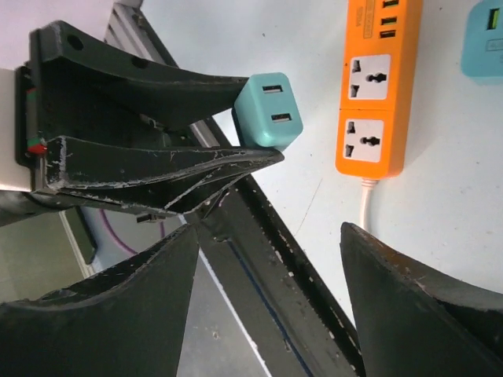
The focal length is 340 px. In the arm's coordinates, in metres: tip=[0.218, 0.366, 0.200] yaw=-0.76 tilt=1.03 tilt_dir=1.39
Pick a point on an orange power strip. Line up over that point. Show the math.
Orange power strip: pixel (383, 21)
Spot straight below the gripper: (414, 196)
Error right in the picture ≈ -0.014 m
Error up in the picture ≈ 0.135 m
Picture right, in the arm's axes = (cos(yaw), sin(yaw)) = (cos(-0.76), sin(-0.76)) = (0.725, -0.689)
Picture up, in the arm's axes = (-sin(yaw), cos(yaw)) = (0.689, 0.725)
Move = error right × picture right + error up × picture up = -0.014 × (0.725, -0.689) + 0.135 × (0.689, 0.725) = (0.083, 0.108) m
Goal = tip + move = (0.218, 0.366) + (0.083, 0.108) = (0.301, 0.474) m
Distance to move = √(0.083² + 0.108²) = 0.136 m
Already lined up (within 0.02 m)? 0.136 ≥ 0.02, so no
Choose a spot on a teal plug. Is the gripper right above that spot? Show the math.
Teal plug: pixel (268, 121)
Spot straight below the gripper: (414, 196)
Error right in the picture ≈ -0.030 m
Error up in the picture ≈ 0.052 m
Picture right, in the arm's axes = (cos(yaw), sin(yaw)) = (cos(-0.76), sin(-0.76)) = (0.725, -0.689)
Picture up, in the arm's axes = (-sin(yaw), cos(yaw)) = (0.689, 0.725)
Move = error right × picture right + error up × picture up = -0.030 × (0.725, -0.689) + 0.052 × (0.689, 0.725) = (0.014, 0.058) m
Goal = tip + move = (0.218, 0.366) + (0.014, 0.058) = (0.232, 0.424) m
Distance to move = √(0.014² + 0.058²) = 0.060 m
Lined up (within 0.02 m)? 0.060 ≥ 0.02, so no
